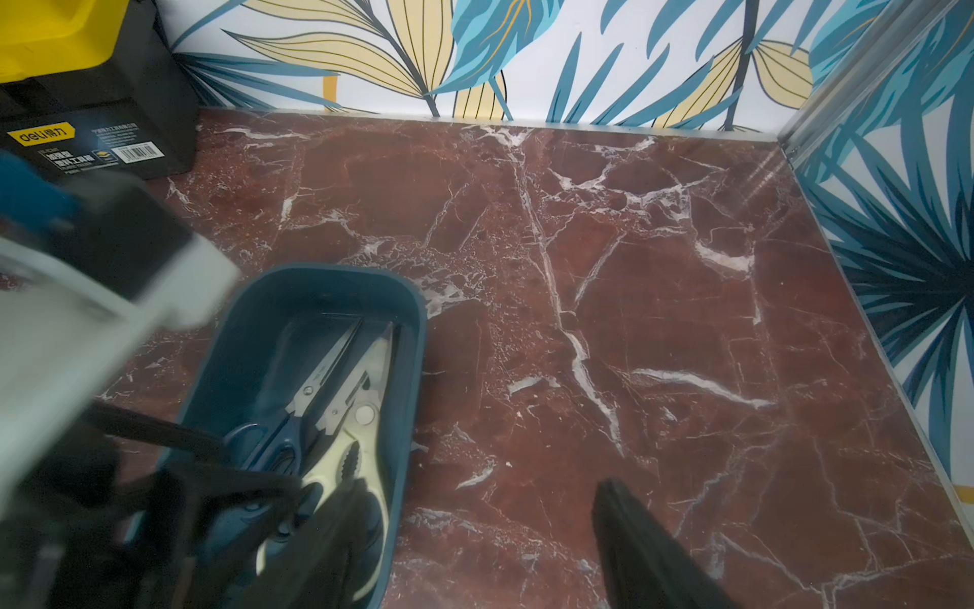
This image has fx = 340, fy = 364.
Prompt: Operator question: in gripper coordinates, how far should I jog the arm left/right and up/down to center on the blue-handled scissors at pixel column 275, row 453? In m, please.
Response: Left: 0.161 m, down: 0.132 m.

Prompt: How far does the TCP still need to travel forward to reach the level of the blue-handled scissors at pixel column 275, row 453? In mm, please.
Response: 126 mm.

